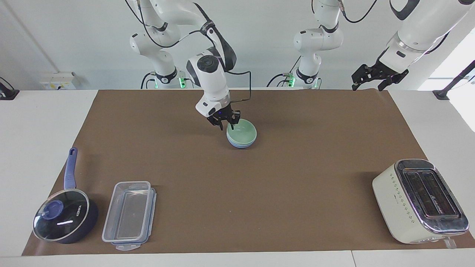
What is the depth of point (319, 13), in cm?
103.0
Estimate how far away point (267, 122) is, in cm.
111.7
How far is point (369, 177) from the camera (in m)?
0.958
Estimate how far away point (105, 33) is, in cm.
160.2
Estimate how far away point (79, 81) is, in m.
1.915
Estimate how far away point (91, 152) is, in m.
0.997
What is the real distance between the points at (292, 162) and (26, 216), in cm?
104.2
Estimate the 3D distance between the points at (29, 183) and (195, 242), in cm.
72.0
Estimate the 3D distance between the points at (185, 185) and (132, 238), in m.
0.255
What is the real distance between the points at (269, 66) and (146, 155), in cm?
130.6
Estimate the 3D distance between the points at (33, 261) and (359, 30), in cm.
217.4
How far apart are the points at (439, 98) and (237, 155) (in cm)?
117.3
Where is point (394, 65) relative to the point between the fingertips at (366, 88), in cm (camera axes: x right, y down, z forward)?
-4.3, -1.9, -20.0
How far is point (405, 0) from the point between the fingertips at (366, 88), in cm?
28.2
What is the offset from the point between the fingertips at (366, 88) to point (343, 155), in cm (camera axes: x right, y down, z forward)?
4.3, 24.6, 25.8
